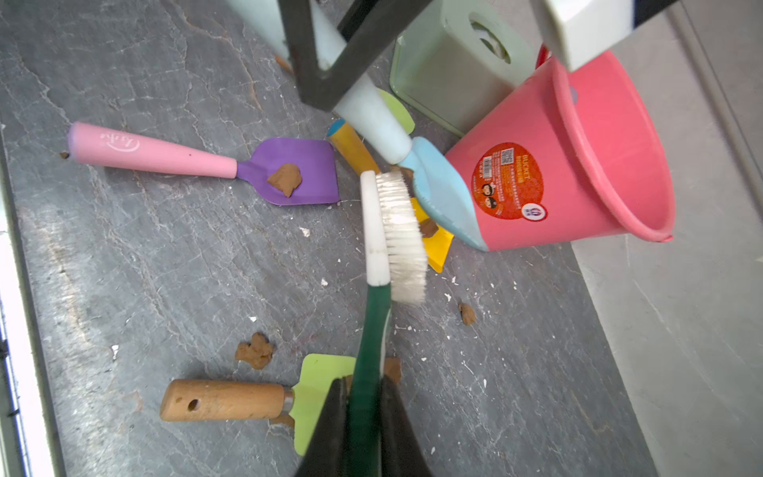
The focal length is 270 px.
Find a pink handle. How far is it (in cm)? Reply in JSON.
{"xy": [99, 146], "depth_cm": 17.5}
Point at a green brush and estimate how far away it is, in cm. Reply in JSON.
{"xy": [396, 254], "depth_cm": 11.8}
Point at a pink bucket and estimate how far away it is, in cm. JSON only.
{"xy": [560, 164], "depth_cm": 23.5}
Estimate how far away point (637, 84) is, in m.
0.432
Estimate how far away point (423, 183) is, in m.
0.157
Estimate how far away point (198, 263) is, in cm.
22.2
